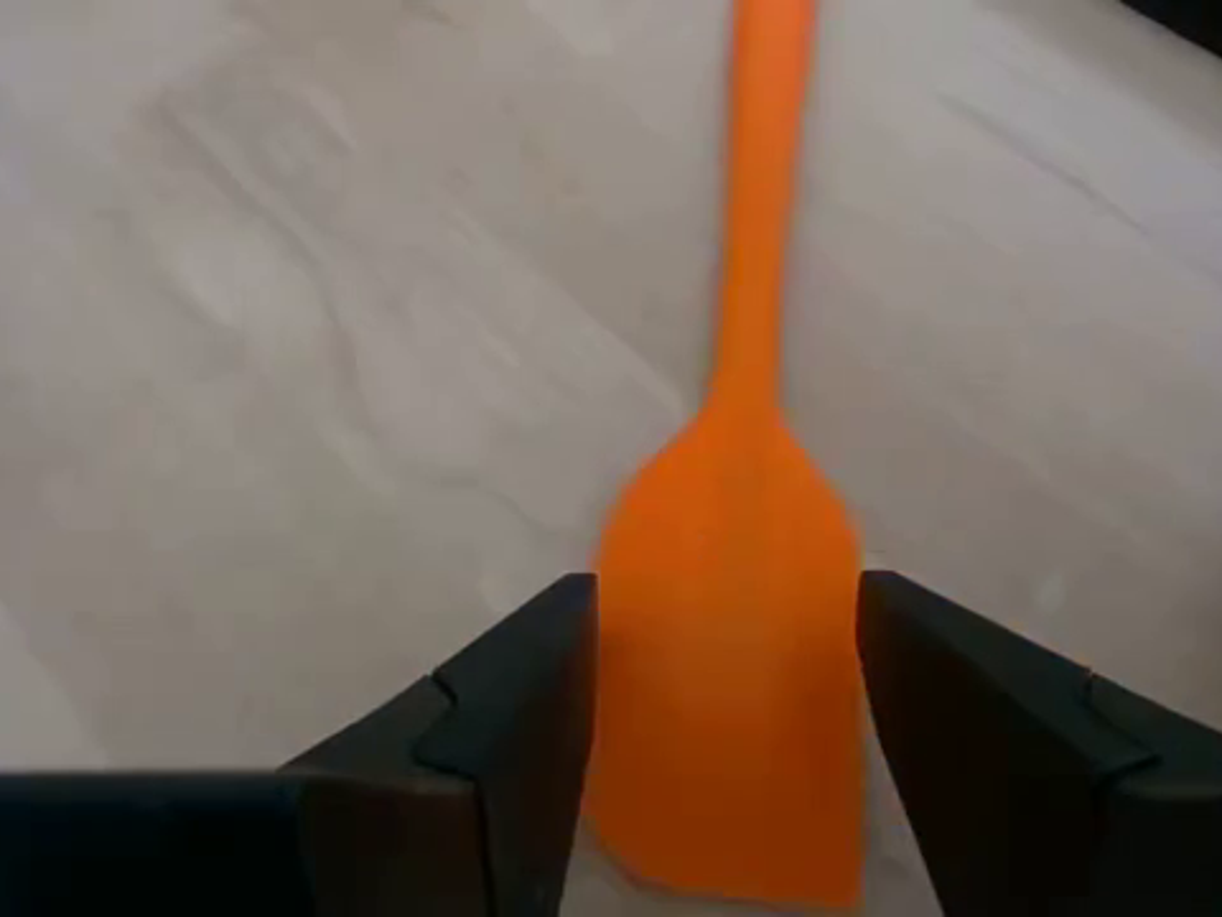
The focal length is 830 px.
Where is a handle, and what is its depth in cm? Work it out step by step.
Pixel: (757, 98)
Edges: (727, 200), (790, 205)
Apparent span = √((790 - 727)² + (205 - 200)²) = 63 px
True span ≈ 1.2 cm
Depth = focal length · true span / apparent span = 830 · 1.2 / 63 = 15.8 cm
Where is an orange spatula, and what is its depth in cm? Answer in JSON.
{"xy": [724, 785], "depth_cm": 10.5}
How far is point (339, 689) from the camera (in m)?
0.109
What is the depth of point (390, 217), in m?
0.149
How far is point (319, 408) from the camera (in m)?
0.129
